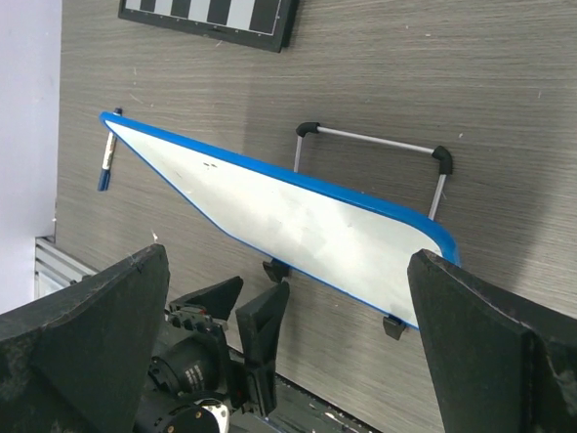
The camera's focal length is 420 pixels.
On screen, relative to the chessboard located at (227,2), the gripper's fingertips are lower.
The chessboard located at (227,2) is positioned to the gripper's left.
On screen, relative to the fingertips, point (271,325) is lower.
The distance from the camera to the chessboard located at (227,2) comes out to 47.0 cm.
